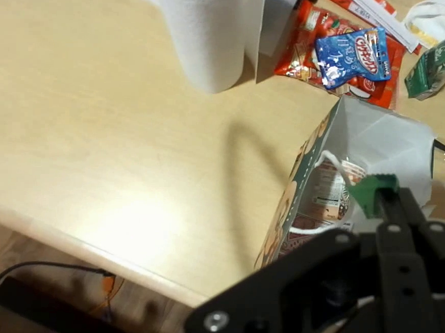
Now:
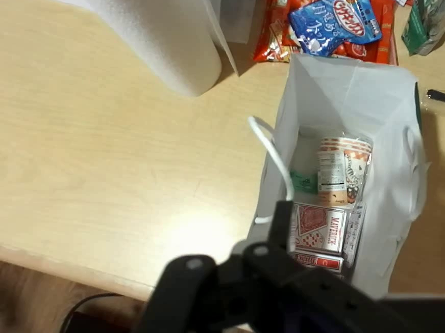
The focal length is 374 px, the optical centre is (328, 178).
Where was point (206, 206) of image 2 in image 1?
[205, 199]
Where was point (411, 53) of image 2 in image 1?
[410, 96]
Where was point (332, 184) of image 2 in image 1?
[328, 199]
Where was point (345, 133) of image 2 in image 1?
[348, 158]
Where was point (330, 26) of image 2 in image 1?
[350, 59]
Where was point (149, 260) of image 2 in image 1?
[141, 241]
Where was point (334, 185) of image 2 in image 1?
[329, 200]
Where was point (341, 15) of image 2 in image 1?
[360, 51]
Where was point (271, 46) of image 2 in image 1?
[293, 64]
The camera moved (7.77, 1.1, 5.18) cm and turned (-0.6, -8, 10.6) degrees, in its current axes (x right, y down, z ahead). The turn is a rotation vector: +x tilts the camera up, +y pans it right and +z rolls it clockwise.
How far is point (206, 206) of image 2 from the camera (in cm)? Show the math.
In image 1: (205, 199)
Lens distortion: small
Without the rotation = (205, 199) rotated by (0.6, 8, -10.6) degrees = (266, 211)
Parallax in x = 266 - 206 = 60 px
Pixels from centre = 266 - 328 = -62 px
Depth = (focal length * move right - pixels from centre * move ahead) / parallax = (374 * 7.77 - (-62) * 5.18) / 60 = (2905.98 - (-321.16)) / 60 = 3227.14 / 60 = 53.8 cm
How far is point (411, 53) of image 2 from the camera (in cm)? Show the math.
In image 1: (410, 96)
Lens distortion: small
Without the rotation = (410, 96) rotated by (0.6, 8, -10.6) degrees = (449, 69)
Parallax in x = 449 - 411 = 38 px
Pixels from centre = 449 - 328 = 121 px
Depth = (focal length * move right - pixels from centre * move ahead) / parallax = (374 * 7.77 - 121 * 5.18) / 38 = (2905.98 - 626.78) / 38 = 2279.2 / 38 = 60.0 cm
